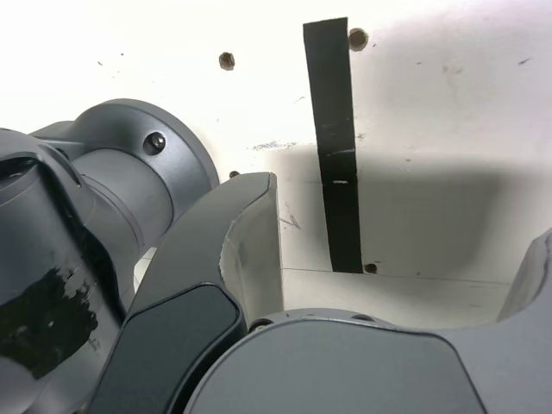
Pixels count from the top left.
what's the real distance the spot at pixel 133,162 to the spot at pixel 435,288
Answer in m. Tell me briefly.
=> Roughly 0.198 m in a straight line.
What's the straight distance from the spot at pixel 94,45 over to the spot at pixel 64,74, in m? Answer in a sentence.
=> That's roughly 0.032 m.
Depth comparison between the spot at pixel 431,340 and the spot at pixel 94,45: which is farther? Answer in a sentence.
=> The spot at pixel 94,45, it's more distant.
Guess how far the spot at pixel 528,30 is from the lens. Answer in m. Tell me briefly.
=> Depth: 0.131 m.
How far away from the viewer does the spot at pixel 133,162 sit, in m? Answer in a sentence.
=> Its depth is about 0.187 m.
